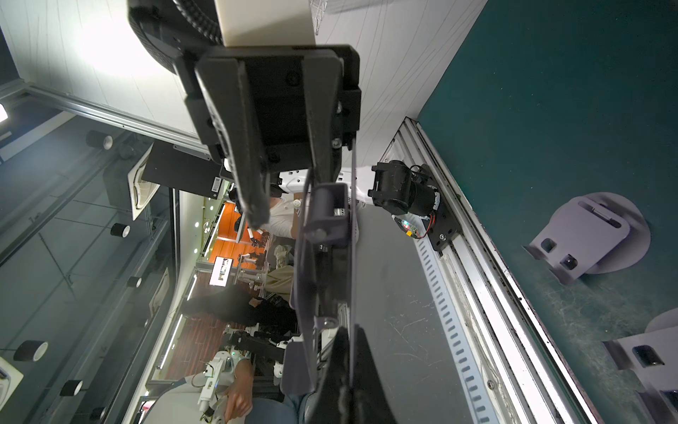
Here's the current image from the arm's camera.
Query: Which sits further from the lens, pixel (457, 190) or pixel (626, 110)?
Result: pixel (457, 190)
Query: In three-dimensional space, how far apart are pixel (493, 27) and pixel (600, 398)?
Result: 0.583 metres
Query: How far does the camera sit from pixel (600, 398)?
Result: 0.235 metres
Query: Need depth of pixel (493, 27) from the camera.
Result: 0.490 metres
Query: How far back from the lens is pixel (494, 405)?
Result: 0.314 metres
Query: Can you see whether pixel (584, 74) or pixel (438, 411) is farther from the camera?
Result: pixel (438, 411)
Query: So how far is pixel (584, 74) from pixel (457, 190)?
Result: 0.227 metres
